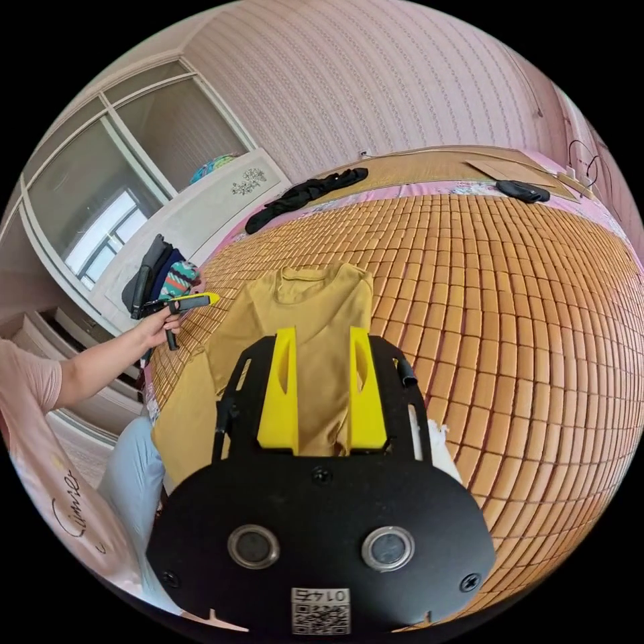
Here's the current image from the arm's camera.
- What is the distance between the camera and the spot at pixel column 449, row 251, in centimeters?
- About 25.1 cm.
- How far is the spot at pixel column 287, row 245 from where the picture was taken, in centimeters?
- About 55.1 cm.
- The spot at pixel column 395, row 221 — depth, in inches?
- About 14.6 in.
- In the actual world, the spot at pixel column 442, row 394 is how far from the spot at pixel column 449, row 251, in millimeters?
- About 230 mm.
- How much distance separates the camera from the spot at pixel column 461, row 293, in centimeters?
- About 20.5 cm.
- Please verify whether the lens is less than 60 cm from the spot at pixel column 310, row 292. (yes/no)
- Yes.
